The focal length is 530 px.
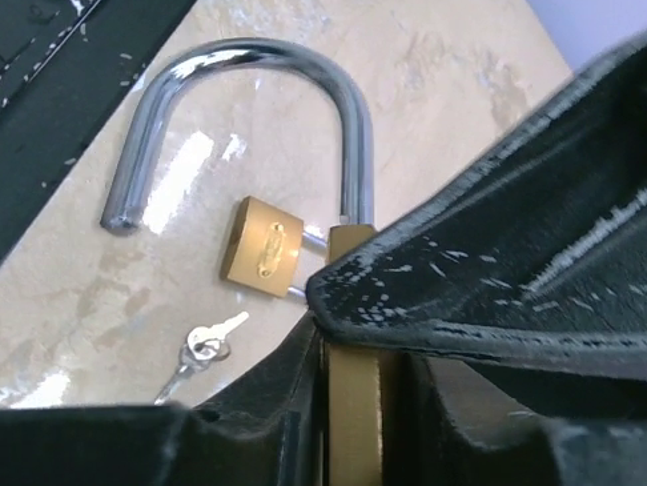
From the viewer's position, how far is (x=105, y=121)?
1.027ft

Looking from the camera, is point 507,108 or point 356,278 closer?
point 356,278

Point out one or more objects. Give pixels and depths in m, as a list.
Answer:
- large brass padlock (356,429): 0.091 m
- small silver key (209,342): 0.333 m
- small brass padlock (264,246): 0.346 m

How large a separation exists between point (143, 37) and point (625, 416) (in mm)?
325

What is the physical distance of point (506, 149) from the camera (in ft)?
0.306

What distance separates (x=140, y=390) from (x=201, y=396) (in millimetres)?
38

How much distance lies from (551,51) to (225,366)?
1.832 ft

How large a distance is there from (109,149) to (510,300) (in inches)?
11.08

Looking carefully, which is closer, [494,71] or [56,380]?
[56,380]

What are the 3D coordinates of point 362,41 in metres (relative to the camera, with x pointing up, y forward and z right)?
(0.168, 0.439, 0.033)

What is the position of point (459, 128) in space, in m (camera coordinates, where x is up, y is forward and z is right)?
(0.112, 0.507, 0.134)

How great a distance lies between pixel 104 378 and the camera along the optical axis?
0.296 m

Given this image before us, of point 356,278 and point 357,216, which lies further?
point 357,216

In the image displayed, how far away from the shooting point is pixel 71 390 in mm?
286

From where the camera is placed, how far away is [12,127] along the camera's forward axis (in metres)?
0.285

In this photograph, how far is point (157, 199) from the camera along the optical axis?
1.064ft

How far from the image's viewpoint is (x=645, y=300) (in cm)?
7.8

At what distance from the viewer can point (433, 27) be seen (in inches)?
19.58
